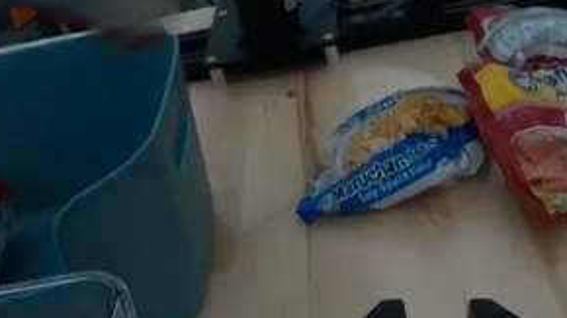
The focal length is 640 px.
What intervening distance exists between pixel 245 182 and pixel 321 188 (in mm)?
76

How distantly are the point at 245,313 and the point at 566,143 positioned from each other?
0.207 m

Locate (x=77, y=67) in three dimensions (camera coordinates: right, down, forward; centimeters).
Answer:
(-12.7, -5.7, 43.4)

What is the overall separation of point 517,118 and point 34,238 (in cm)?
32.9

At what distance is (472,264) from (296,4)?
13.52 inches

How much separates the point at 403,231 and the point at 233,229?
113 mm

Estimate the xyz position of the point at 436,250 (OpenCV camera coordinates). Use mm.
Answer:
(90, 53, 360)

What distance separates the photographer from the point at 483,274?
1.100 ft

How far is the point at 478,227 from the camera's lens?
0.366m

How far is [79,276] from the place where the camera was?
0.260 metres

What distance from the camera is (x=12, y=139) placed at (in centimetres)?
45.6

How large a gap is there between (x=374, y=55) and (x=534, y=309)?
1.084 feet

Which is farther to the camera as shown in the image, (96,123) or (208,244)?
(96,123)

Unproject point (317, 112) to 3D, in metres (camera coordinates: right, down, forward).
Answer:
(0.030, -0.037, 0.524)

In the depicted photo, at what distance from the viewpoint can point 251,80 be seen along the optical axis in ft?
1.957

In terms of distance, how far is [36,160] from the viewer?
1.519 feet

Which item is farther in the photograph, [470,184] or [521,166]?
[470,184]

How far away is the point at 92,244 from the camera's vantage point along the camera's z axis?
0.294 meters

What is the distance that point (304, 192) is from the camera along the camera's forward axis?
0.439 meters

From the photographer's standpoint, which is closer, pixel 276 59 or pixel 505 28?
pixel 505 28

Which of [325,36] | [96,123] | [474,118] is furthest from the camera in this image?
[325,36]

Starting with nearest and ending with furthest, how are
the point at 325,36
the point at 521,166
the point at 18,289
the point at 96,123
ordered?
the point at 18,289, the point at 521,166, the point at 96,123, the point at 325,36

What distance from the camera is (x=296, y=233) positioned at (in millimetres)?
405
